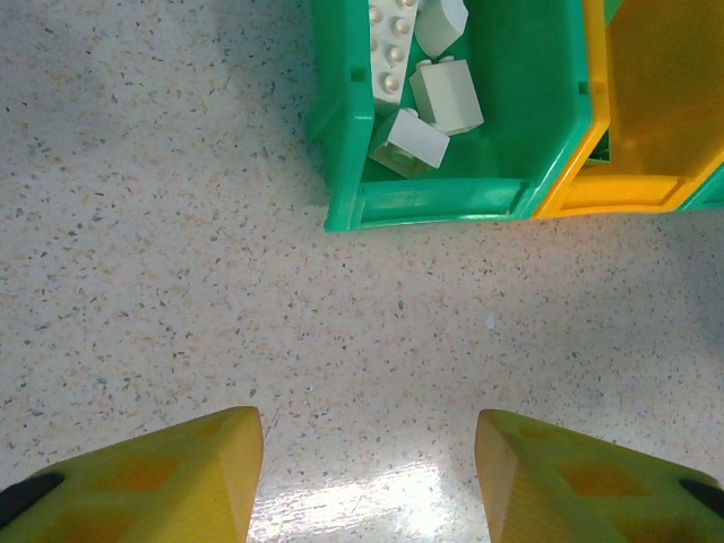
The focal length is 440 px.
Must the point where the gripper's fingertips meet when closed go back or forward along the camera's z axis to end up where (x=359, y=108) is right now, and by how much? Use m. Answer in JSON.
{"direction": "forward", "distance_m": 0.074}

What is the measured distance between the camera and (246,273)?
22.8cm

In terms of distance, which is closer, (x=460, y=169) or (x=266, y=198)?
(x=266, y=198)

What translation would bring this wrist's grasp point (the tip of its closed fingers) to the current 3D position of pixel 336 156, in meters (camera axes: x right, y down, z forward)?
(-0.012, -0.083, 0.094)

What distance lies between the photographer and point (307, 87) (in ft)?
0.792

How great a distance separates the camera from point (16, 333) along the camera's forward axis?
0.194 metres

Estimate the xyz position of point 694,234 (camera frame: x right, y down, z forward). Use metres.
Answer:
(0.264, -0.029, 0.346)

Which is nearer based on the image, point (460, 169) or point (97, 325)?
point (97, 325)

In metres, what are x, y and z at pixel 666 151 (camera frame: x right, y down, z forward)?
(0.200, -0.079, 0.285)

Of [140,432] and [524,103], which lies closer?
[140,432]

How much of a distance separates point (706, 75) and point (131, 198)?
0.331 metres

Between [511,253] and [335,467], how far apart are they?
170 millimetres

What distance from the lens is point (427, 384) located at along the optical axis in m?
0.263

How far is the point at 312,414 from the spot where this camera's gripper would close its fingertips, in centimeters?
15.5

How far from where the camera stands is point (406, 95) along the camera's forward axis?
253 millimetres

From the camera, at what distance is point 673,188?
0.275 metres

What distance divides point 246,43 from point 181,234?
0.349 ft

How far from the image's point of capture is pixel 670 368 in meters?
0.334

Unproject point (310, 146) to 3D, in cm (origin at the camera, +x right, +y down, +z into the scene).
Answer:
(-2.8, -6.8, 24.1)

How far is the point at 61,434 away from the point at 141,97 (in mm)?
163

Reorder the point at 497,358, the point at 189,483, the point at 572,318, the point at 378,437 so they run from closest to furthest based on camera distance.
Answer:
the point at 189,483 → the point at 378,437 → the point at 497,358 → the point at 572,318

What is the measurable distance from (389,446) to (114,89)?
0.236m

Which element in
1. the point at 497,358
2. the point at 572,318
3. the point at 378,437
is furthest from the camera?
the point at 572,318

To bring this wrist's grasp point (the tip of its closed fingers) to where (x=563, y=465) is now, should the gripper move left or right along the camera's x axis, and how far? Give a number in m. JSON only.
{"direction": "right", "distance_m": 0.030}

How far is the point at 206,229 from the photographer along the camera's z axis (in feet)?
0.728

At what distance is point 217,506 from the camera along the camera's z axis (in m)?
0.068
